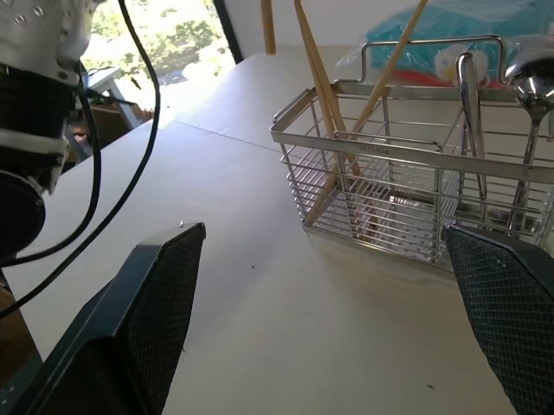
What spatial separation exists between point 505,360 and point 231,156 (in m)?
0.52

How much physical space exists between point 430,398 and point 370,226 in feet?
0.57

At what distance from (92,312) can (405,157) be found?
0.675 feet

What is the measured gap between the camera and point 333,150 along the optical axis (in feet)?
0.87

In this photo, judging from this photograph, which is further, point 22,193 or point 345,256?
point 345,256

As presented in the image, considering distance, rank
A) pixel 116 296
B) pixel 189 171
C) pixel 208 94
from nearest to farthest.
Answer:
1. pixel 116 296
2. pixel 189 171
3. pixel 208 94

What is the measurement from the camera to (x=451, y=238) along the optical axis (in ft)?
0.32

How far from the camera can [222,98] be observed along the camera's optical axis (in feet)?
2.52

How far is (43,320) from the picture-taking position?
39.8cm

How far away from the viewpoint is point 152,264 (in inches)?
2.73

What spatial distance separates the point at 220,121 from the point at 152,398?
25.80 inches

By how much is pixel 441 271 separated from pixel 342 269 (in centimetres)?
8.8

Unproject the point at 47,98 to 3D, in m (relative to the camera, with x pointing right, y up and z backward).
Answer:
(-0.160, 0.077, -0.239)

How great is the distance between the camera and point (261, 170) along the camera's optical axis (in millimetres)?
508

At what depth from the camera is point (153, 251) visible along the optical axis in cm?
7.4

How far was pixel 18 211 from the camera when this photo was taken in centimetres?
23.2

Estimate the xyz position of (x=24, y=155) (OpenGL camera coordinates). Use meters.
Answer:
(-0.175, 0.037, -0.239)

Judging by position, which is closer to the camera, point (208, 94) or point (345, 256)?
point (345, 256)

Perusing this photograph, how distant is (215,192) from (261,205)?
8.8cm

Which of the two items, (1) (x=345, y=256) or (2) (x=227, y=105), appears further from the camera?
(2) (x=227, y=105)

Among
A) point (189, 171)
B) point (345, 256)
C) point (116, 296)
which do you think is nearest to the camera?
point (116, 296)

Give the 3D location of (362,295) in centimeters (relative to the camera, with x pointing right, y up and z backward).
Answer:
(8.1, -8.0, -31.0)

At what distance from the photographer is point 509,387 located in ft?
0.23
